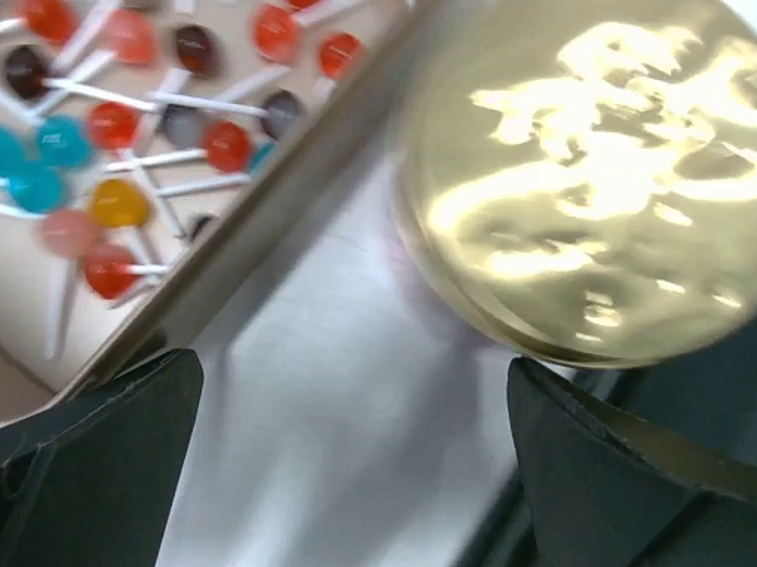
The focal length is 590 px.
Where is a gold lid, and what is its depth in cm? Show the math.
Pixel: (609, 174)
Edges: (460, 27), (750, 317)
Apparent span = sqrt((750 - 460)^2 + (317 - 27)^2) = 410 px
Real span: about 8.2 cm
Distance = focal length * real span / apparent span = 590 * 8.2 / 410 = 11.8 cm
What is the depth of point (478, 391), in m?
0.179
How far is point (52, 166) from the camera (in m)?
0.165
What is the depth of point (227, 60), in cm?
17.4
